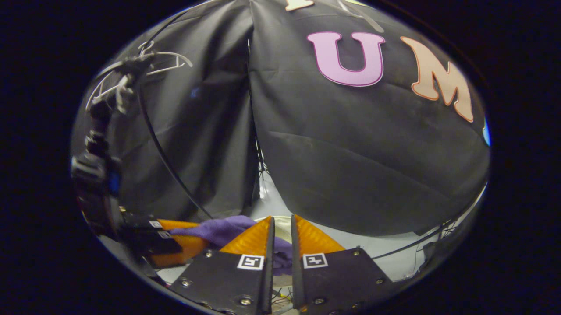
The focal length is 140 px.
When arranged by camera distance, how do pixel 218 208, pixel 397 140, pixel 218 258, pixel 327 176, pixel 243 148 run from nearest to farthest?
1. pixel 218 258
2. pixel 397 140
3. pixel 327 176
4. pixel 243 148
5. pixel 218 208

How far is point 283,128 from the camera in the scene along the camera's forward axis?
68.4 cm

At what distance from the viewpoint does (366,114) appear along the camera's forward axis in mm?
422

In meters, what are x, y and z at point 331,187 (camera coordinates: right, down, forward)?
(0.258, 0.155, 0.681)

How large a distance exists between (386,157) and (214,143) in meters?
0.780

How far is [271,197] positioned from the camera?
1.158 metres

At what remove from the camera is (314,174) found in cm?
71.2

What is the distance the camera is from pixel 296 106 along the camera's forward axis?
582mm

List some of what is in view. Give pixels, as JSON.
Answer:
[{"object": "garment", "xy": [219, 229]}, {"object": "bare white hanger", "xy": [168, 61]}, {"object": "dark stand", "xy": [98, 144]}]

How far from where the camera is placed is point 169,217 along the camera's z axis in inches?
24.81

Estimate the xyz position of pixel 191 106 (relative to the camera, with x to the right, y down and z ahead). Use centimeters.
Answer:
(-37.4, -26.0, 45.4)

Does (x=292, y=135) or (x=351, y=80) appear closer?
(x=351, y=80)

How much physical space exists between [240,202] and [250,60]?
100.1cm

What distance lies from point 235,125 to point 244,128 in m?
0.052

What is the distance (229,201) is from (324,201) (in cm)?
60.9

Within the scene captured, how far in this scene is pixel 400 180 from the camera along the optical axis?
0.423m

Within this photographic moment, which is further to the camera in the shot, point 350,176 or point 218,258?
point 350,176

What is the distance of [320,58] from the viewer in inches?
15.79
